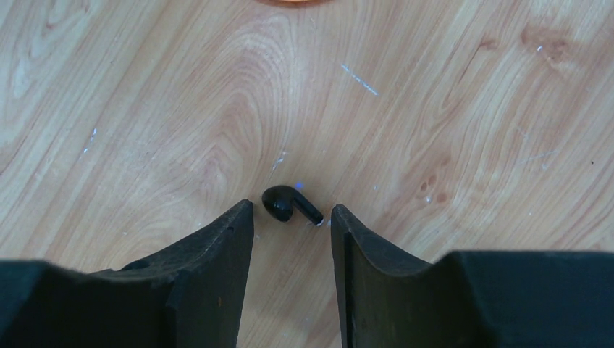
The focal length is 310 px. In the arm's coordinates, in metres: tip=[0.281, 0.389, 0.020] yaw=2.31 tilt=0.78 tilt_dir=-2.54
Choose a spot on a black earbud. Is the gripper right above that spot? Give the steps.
Black earbud: at (282, 197)
Where the gripper would land: (291, 209)
Offset right in the picture ~ -0.005 m
Offset up in the picture ~ 0.007 m
Picture right, in the arm's axes = (cos(yaw), sin(yaw)) = (cos(2.31), sin(2.31)) = (-0.674, 0.739)
Picture up, in the arm's axes = (-sin(yaw), cos(yaw)) = (-0.739, -0.674)
Move = offset right * picture right + offset up * picture up = -0.005 * (-0.674, 0.739) + 0.007 * (-0.739, -0.674) = (-0.002, -0.008) m
Goal = tip + move = (0.281, 0.389) + (-0.002, -0.008) = (0.279, 0.381) m
Length of the move = sqrt((-0.002)**2 + (-0.008)**2) = 0.008 m
Lined up (within 0.02 m)? 0.008 < 0.02, so yes
